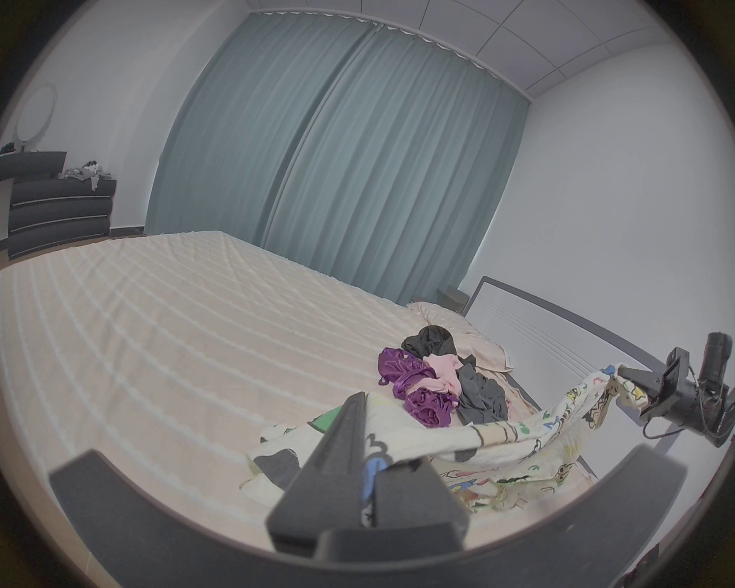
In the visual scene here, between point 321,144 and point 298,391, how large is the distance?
1686 mm

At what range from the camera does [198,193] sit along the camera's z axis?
1345 mm

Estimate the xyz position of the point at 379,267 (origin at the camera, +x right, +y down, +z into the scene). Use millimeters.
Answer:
(103, -213, 1608)

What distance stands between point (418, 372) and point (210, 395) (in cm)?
47.9

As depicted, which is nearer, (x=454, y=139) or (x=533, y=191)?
(x=533, y=191)

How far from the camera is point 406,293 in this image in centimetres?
175.9

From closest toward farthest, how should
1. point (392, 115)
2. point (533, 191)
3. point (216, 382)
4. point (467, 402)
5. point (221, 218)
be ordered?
1. point (216, 382)
2. point (467, 402)
3. point (533, 191)
4. point (392, 115)
5. point (221, 218)

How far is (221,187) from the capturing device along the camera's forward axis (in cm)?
135.2

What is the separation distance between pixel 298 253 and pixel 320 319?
1.023 meters

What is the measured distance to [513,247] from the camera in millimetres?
1187

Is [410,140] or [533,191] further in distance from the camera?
[410,140]

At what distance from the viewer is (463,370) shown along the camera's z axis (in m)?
0.569

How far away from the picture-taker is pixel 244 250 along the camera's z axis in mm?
1072

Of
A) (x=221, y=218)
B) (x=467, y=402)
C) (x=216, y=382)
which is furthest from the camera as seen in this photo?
(x=221, y=218)

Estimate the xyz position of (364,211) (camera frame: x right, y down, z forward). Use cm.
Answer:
(-1.8, -65.0, 148.9)

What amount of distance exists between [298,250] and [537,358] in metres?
1.727

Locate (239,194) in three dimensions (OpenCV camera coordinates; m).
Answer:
(-1.066, -0.833, 1.384)

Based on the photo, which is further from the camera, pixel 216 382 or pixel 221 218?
pixel 221 218

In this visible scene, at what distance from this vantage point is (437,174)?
142.2cm

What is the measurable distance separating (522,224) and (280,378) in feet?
5.429

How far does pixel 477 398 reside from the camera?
1.599ft

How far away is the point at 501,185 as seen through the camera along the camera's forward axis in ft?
4.771

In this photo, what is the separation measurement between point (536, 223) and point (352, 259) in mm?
1374
